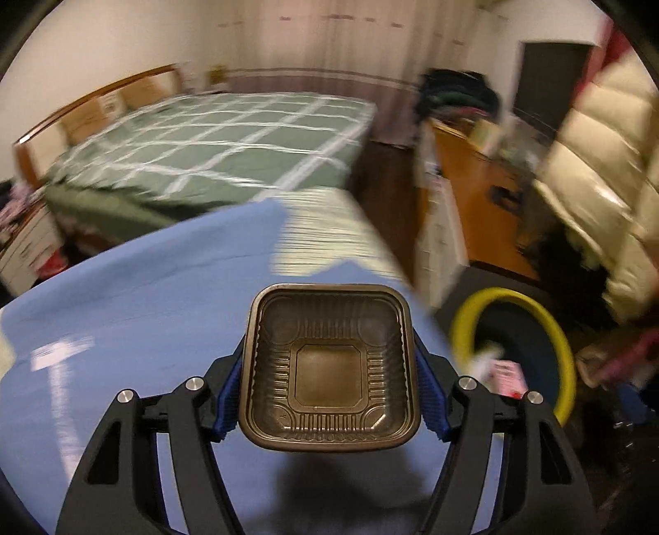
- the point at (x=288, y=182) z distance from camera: 70.1 cm
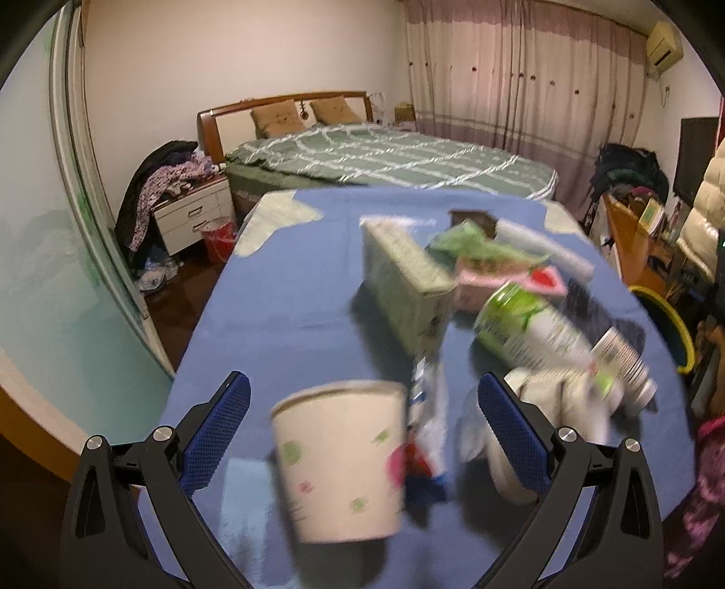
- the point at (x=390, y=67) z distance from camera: 261.5 cm
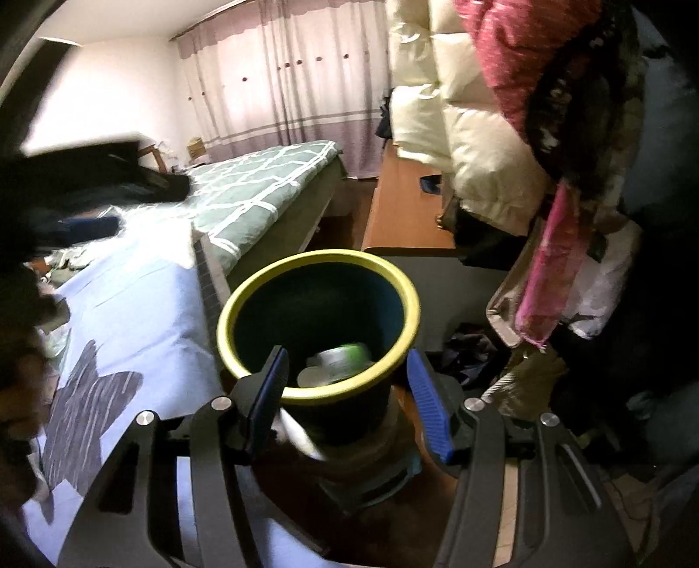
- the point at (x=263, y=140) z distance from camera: 273.2 cm
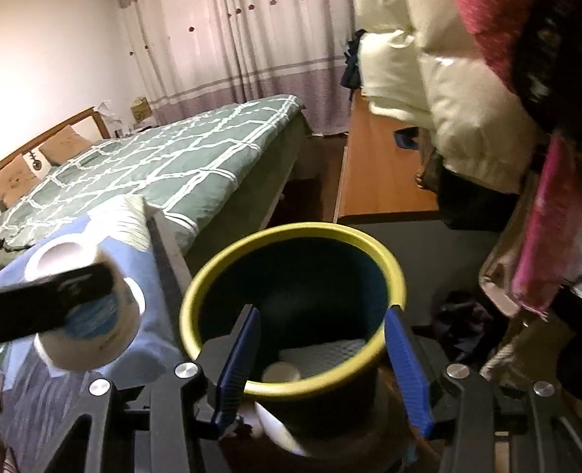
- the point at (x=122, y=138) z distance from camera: 256.8 cm
